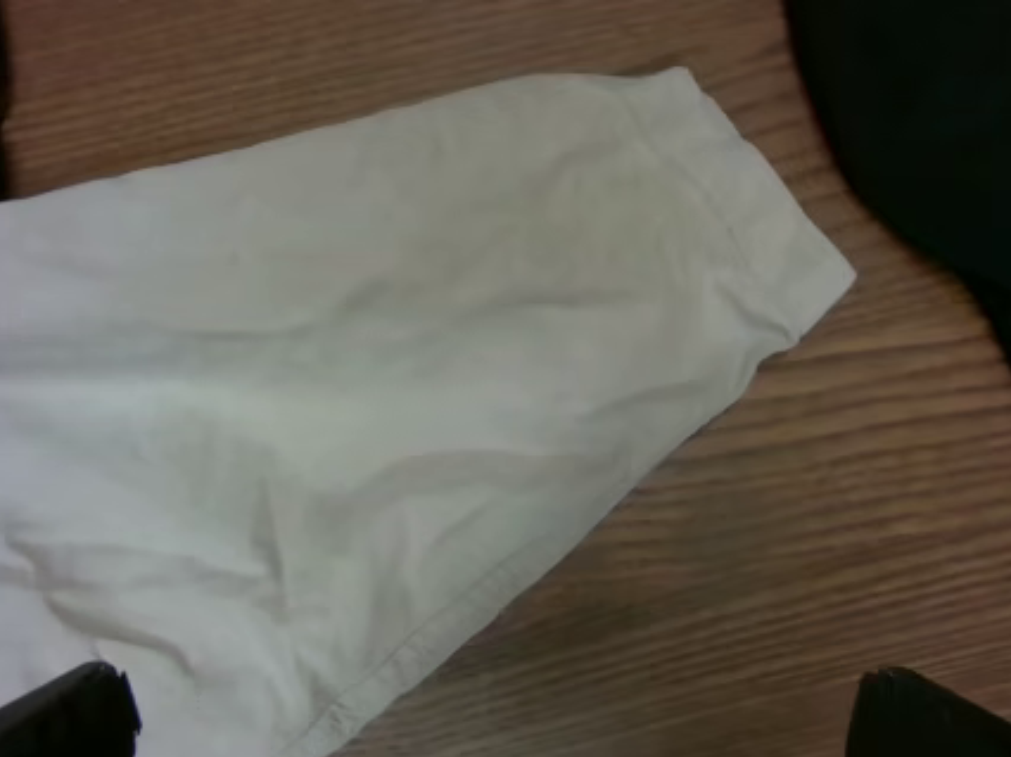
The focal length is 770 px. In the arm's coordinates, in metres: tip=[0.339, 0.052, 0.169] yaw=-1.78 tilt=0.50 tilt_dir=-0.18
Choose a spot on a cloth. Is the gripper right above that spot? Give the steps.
Cloth: pixel (195, 418)
Where the gripper would land: (501, 561)
Offset right in the picture ≈ -0.111 m
Offset up in the picture ≈ 0.050 m
Picture right, in the arm's axes = (cos(yaw), sin(yaw)) = (cos(-1.78), sin(-1.78)) = (-0.208, -0.978)
Picture up, in the arm's axes = (-sin(yaw), cos(yaw)) = (0.978, -0.208)
Move = offset right * picture right + offset up * picture up = -0.111 * (-0.208, -0.978) + 0.050 * (0.978, -0.208) = (0.072, 0.098) m
Target = tip + move = (0.339, 0.052) + (0.072, 0.098) = (0.411, 0.150) m
Length of the move = sqrt(0.072^2 + 0.098^2) = 0.122 m
Lined up (within 0.02 m)? 0.122 >= 0.02, so no
